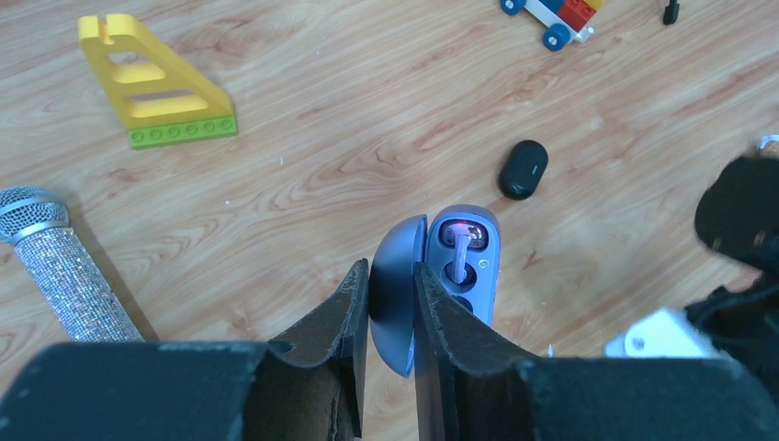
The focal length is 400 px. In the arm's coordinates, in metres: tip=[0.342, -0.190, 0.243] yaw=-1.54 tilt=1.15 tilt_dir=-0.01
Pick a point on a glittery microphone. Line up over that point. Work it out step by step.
Glittery microphone: pixel (36, 230)
Where the gripper would land: (392, 270)
Error right in the image ≈ -0.268 m
Error up in the image ≈ 0.049 m
Image right, in the arm's axes = (cos(yaw), sin(yaw)) = (cos(-1.54), sin(-1.54)) = (0.031, -1.000)
Image up, in the arm's axes = (-sin(yaw), cos(yaw)) = (1.000, 0.031)
Move = error right × image right + error up × image up = -0.268 × (0.031, -1.000) + 0.049 × (1.000, 0.031) = (0.041, 0.270) m
Goal = tip + move = (0.342, -0.190) + (0.041, 0.270) = (0.383, 0.080) m
Length of the move = √(0.041² + 0.270²) = 0.273 m
Already lined up (within 0.02 m)? 0.273 ≥ 0.02, so no
